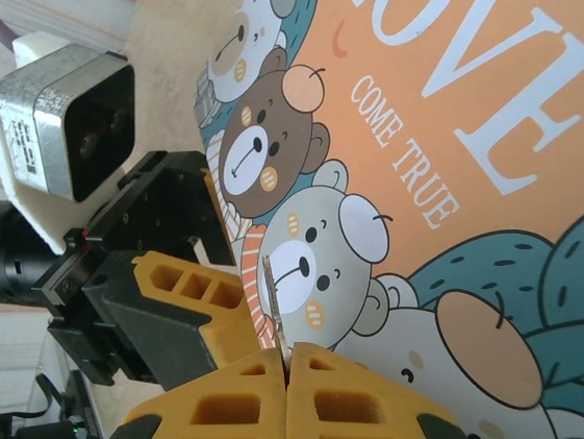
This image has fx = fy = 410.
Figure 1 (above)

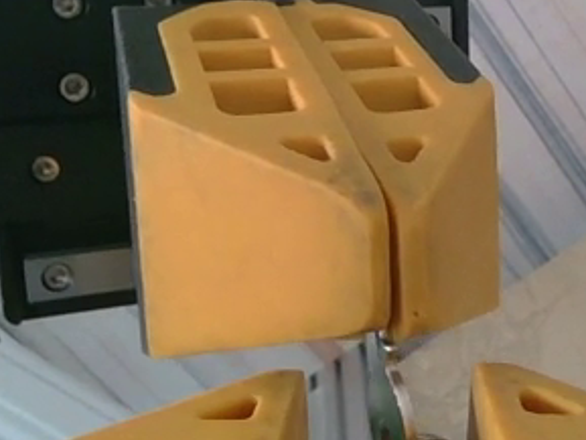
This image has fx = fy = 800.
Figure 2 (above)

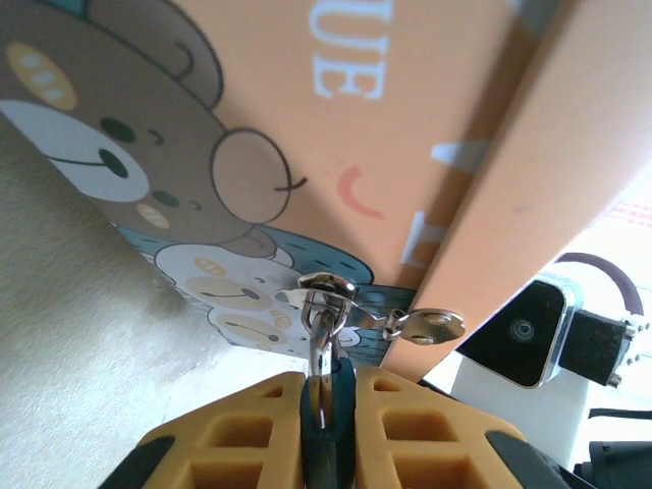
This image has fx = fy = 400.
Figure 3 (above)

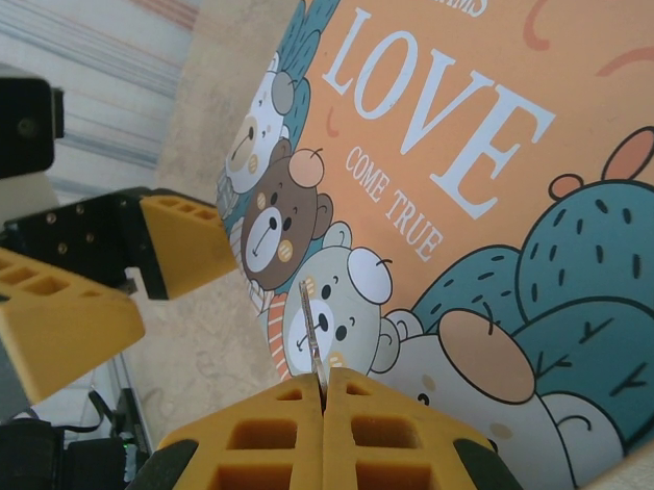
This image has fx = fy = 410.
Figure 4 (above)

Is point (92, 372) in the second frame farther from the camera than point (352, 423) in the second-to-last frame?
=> Yep
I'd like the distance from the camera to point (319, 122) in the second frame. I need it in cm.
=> 9.4 cm
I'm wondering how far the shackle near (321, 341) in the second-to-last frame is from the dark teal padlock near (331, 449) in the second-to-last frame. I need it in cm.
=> 2.0 cm
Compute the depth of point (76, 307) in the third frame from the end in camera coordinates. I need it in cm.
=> 16.9 cm
